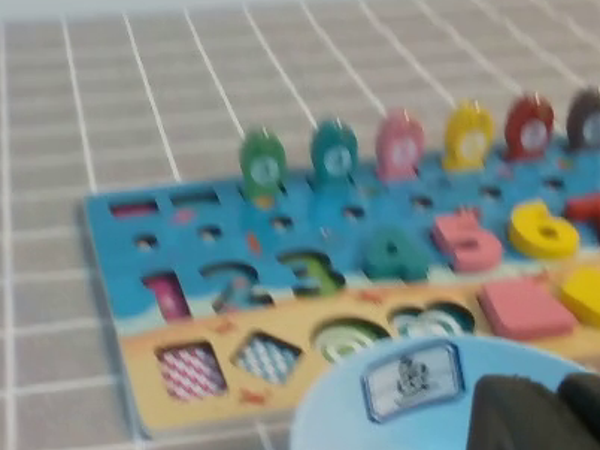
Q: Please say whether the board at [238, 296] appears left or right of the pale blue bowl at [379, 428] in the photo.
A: Left.
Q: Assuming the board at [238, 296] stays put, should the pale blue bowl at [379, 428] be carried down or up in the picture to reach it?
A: Up.
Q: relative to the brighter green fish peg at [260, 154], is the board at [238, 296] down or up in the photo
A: Down.
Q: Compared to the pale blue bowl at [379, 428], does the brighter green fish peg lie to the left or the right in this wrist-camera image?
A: Left.
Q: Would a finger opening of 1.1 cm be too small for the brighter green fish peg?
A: Yes.
